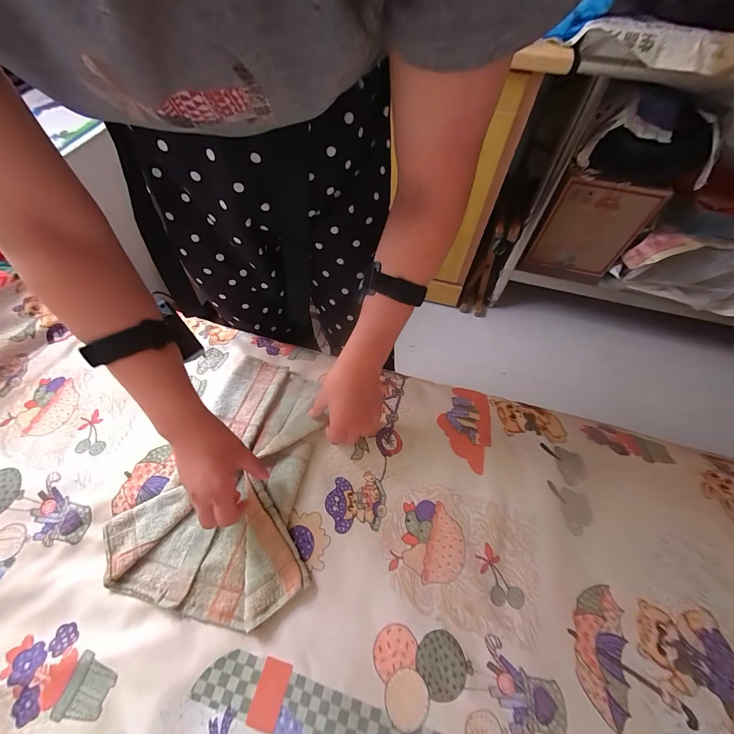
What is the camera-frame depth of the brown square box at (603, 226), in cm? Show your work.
Edge pixels: (519, 267), (671, 192)
True span across the line of sight ~ 54.4 cm
Apparent span = sqrt((671 - 519)**2 + (267 - 192)**2) = 169 px
Focal length ~ 320 px
Depth = focal length * true span / apparent span = 320 * 54.4 / 169 = 103.0 cm
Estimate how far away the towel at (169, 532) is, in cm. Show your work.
Edge pixels: (245, 355), (243, 632)
True span across the line of sight ~ 36.0 cm
Apparent span = sqrt((245 - 243)**2 + (632 - 355)**2) = 277 px
Depth = focal length * true span / apparent span = 320 * 36.0 / 277 = 41.6 cm
